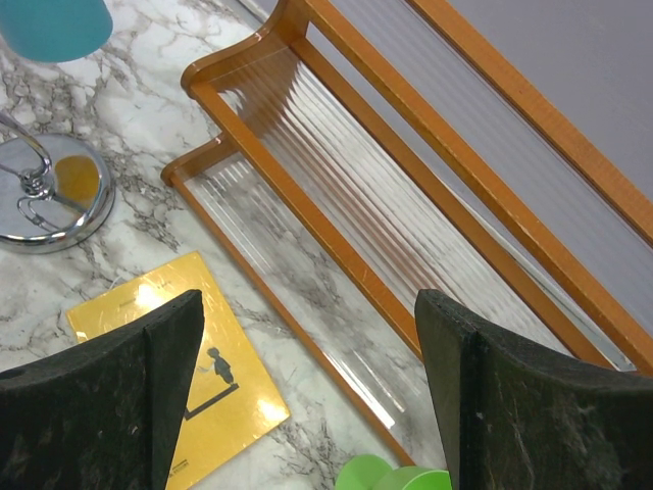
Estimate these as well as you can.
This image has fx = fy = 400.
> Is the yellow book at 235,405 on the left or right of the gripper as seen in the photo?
left
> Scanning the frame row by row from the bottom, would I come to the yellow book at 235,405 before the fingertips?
yes
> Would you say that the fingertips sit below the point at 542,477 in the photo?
no
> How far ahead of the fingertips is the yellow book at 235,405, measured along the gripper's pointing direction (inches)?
2.3
